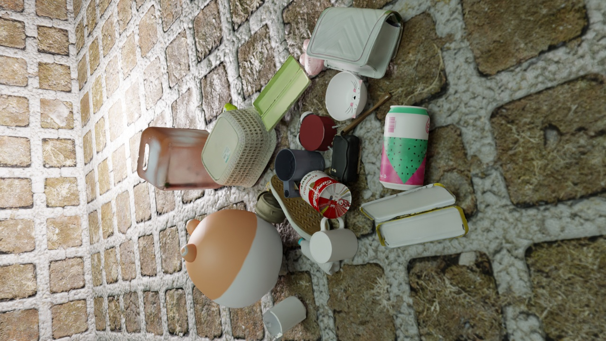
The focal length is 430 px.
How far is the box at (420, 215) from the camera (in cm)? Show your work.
Edge pixels: (376, 232), (461, 208)
Physical size ≈ 18.1 cm
Size in the image = √((461 − 376)² + (232 − 208)²) = 88 px
Distance from the camera = focal length × physical size / size in the image = 430 × 18.1 / 88 = 88.4 cm
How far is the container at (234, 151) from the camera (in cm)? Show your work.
Edge pixels: (242, 108), (242, 186)
Physical size ≈ 23.4 cm
Size in the image = 186 − 108 = 78 px
Distance from the camera = focal length × physical size / size in the image = 430 × 23.4 / 78 = 129.0 cm
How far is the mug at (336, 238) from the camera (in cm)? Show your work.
Edge pixels: (309, 241), (357, 241)
Physical size ≈ 11.5 cm
Size in the image = 357 − 309 = 48 px
Distance from the camera = focal length × physical size / size in the image = 430 × 11.5 / 48 = 103.0 cm
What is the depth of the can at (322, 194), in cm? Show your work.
Edge pixels: (304, 176), (346, 211)
Physical size ≈ 13.3 cm
Size in the image = √((346 − 304)² + (211 − 176)²) = 55 px
Distance from the camera = focal length × physical size / size in the image = 430 × 13.3 / 55 = 104.0 cm
